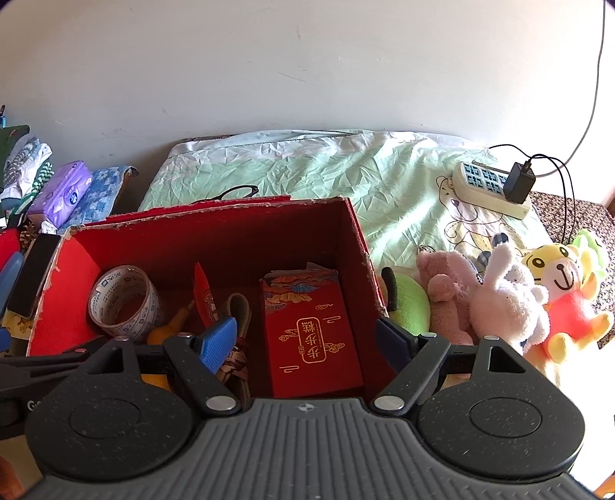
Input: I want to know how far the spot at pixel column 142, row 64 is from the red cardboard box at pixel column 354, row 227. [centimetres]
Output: ~57.0 centimetres
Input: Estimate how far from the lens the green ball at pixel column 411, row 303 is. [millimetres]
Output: ~250 millimetres
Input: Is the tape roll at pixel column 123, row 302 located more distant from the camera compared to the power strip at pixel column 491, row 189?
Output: No
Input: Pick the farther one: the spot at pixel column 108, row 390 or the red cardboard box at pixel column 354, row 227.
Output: The red cardboard box at pixel column 354, row 227
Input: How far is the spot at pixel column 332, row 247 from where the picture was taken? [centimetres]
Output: ~30.6 centimetres
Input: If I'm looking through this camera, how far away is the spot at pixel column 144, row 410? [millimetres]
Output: ~48 millimetres
